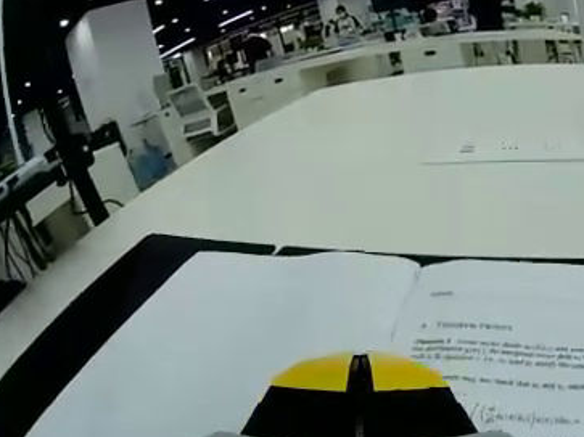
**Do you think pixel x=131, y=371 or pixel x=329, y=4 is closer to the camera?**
pixel x=131, y=371

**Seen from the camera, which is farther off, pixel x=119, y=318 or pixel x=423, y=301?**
pixel x=119, y=318

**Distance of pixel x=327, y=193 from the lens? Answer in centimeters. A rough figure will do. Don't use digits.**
thirty centimetres

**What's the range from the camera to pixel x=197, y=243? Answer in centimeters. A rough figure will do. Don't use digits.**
twenty-nine centimetres

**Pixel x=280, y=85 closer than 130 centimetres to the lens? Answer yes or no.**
no

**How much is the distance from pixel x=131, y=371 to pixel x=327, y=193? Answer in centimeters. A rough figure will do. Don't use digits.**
twenty-one centimetres

